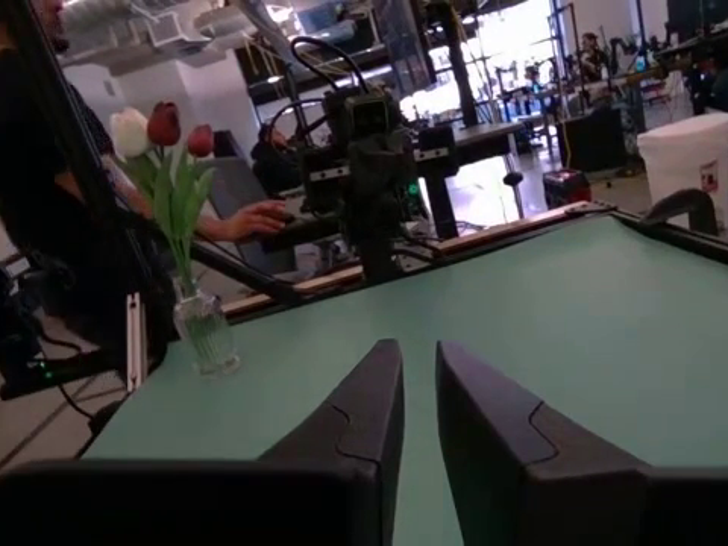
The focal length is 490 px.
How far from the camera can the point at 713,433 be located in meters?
0.308

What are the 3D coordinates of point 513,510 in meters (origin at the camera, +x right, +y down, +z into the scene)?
(0.019, 0.031, 0.063)

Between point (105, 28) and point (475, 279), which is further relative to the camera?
point (105, 28)

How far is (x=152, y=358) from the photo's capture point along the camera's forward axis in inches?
29.19

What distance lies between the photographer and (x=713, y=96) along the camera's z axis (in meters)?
4.017

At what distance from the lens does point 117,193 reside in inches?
28.84

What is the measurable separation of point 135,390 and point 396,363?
658 mm

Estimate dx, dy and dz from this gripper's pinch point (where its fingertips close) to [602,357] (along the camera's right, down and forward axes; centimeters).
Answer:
(19.6, 5.4, 31.4)

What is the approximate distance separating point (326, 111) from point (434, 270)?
28.9cm

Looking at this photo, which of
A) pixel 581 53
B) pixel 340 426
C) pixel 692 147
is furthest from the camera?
pixel 581 53

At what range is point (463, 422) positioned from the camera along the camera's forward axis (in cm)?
8.3

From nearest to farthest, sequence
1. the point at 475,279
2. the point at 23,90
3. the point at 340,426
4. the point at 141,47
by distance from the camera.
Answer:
the point at 340,426 < the point at 475,279 < the point at 23,90 < the point at 141,47

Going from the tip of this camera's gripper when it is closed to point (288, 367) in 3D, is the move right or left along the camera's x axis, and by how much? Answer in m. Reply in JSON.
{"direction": "left", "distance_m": 0.102}

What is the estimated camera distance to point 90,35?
187.52 inches

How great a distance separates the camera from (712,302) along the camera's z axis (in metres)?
0.451

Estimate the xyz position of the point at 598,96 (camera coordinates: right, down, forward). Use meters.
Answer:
(2.219, -1.672, 4.592)

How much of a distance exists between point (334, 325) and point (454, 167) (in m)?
0.260

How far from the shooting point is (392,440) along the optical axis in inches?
2.81

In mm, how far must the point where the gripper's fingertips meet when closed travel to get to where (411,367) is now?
403

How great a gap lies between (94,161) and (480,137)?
86.3 centimetres

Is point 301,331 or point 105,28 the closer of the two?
point 301,331

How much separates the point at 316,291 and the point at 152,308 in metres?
0.254

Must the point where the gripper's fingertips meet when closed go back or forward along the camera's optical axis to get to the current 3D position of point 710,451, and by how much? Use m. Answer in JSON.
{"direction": "forward", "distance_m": 0.187}

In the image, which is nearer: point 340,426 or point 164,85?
point 340,426

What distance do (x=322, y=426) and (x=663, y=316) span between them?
483mm

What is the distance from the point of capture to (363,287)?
2.556 ft

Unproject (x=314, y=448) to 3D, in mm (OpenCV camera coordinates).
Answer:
(-6, 22, 61)
